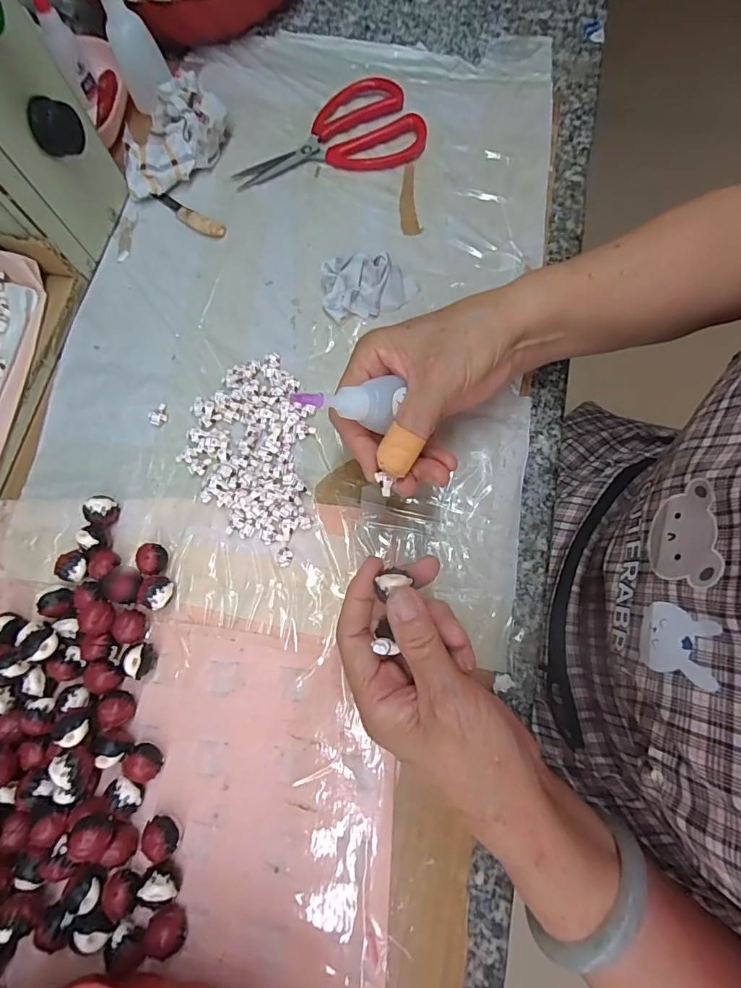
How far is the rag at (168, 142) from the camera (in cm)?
37.4
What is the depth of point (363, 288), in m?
0.318
